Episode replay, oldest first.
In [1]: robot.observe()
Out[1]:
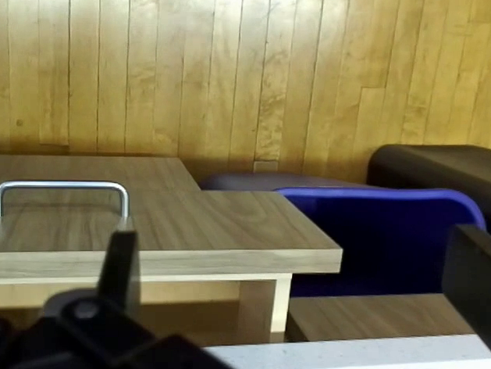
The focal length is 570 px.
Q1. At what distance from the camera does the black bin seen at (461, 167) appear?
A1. The distance between the lens and the black bin seen at (461, 167) is 1110 mm.

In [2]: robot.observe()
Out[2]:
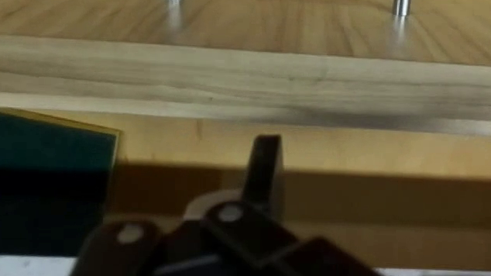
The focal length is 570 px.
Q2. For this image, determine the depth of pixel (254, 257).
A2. In this image, the depth of pixel (254, 257) is roughly 101 mm.

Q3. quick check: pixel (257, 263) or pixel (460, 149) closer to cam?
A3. Of pixel (257, 263) and pixel (460, 149), the shallower in depth is pixel (257, 263).

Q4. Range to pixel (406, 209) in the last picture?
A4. The estimated depth of pixel (406, 209) in the last picture from the camera is 328 mm.

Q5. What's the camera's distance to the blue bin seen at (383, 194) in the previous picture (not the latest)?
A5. The z-distance from the camera to the blue bin seen at (383, 194) in the previous picture (not the latest) is 855 mm.

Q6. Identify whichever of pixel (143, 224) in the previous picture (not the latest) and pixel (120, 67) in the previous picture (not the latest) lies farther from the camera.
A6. Looking at pixel (143, 224) in the previous picture (not the latest) and pixel (120, 67) in the previous picture (not the latest), the one further back is pixel (120, 67) in the previous picture (not the latest).

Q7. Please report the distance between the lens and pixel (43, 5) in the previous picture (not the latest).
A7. The z-distance from the camera to pixel (43, 5) in the previous picture (not the latest) is 1037 mm.

